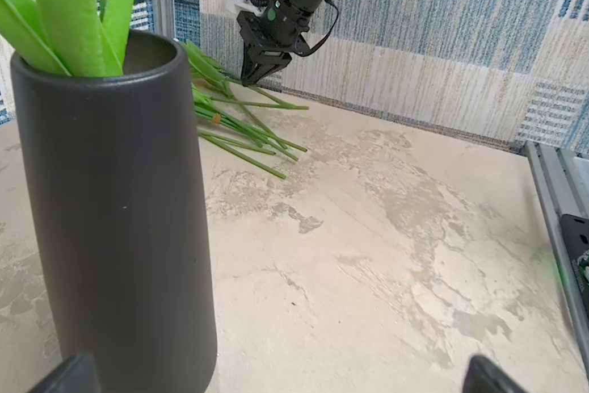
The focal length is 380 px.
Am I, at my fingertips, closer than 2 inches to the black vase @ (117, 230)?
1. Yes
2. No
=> 2
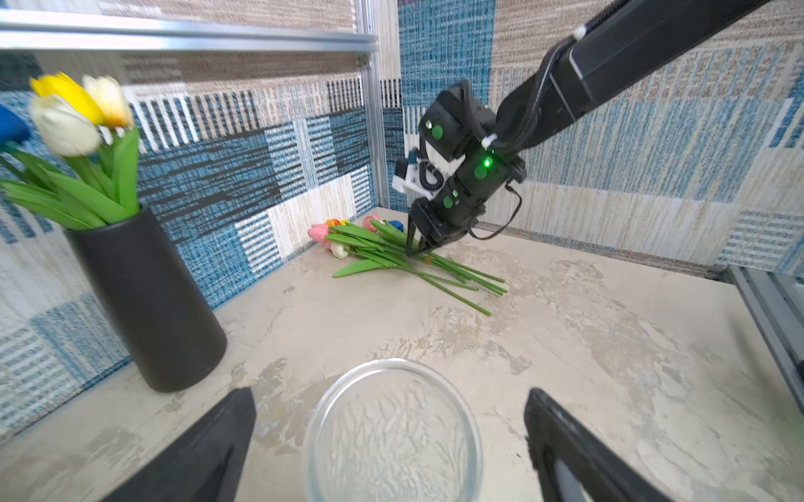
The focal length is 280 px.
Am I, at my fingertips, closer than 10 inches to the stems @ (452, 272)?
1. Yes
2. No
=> 2
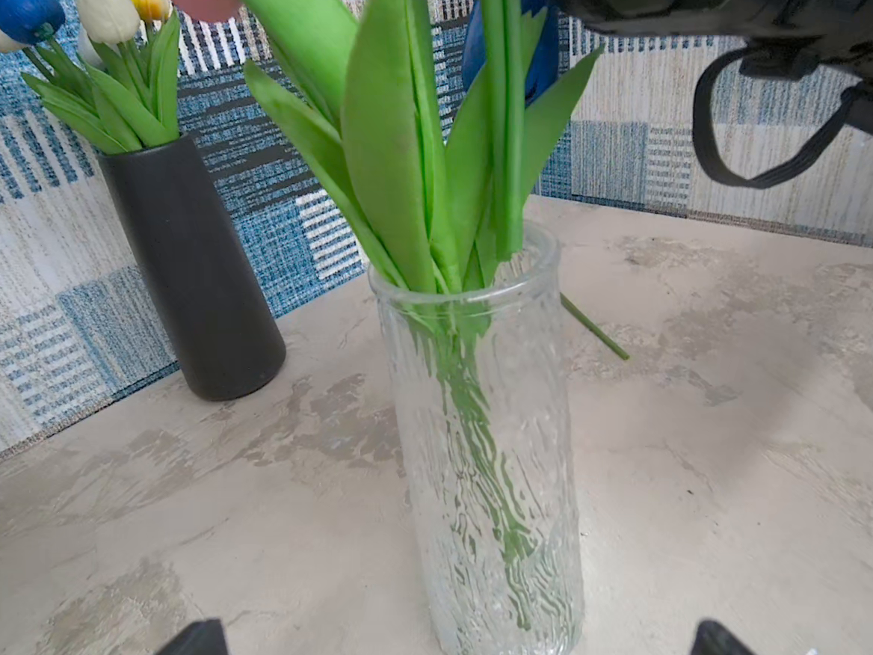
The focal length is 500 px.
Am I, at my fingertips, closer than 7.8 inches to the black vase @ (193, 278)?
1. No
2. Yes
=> 1
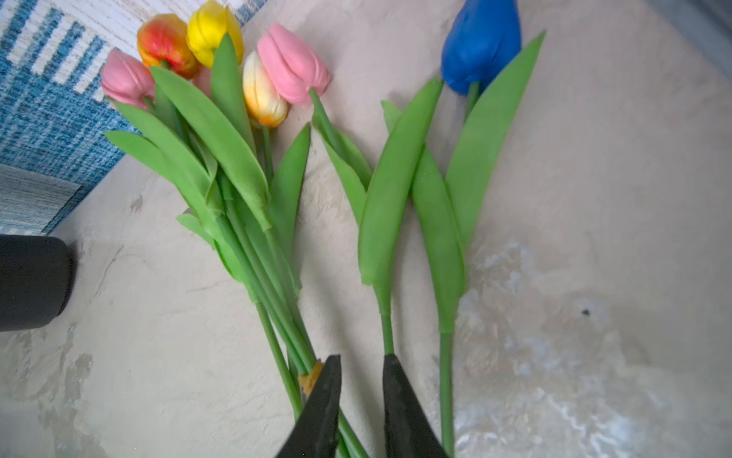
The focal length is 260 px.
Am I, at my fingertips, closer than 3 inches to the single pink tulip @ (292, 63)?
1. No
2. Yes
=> 1
